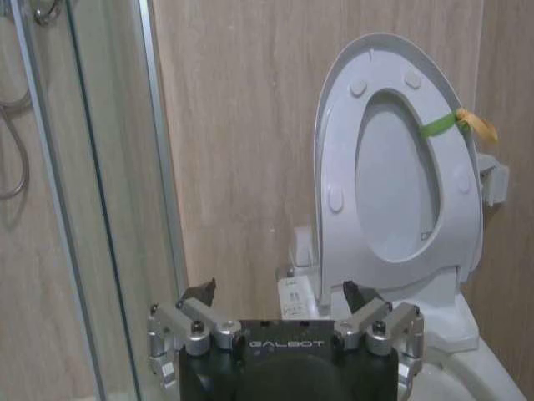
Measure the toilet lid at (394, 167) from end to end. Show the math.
True size ≈ 37.3 cm
Edge pixels: (314, 170), (475, 165)
Size in the image = √((475 - 314)² + (170 - 165)²) = 161 px
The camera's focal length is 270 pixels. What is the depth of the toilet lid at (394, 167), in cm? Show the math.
Depth = focal length · true size / size in the image = 270 · 37.3 / 161 = 62.6 cm
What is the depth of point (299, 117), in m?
0.921
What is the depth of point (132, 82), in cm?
78.8
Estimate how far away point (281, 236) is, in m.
0.993
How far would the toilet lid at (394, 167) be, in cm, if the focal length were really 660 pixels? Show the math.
Depth = focal length · true size / size in the image = 660 · 37.3 / 161 = 152.9 cm
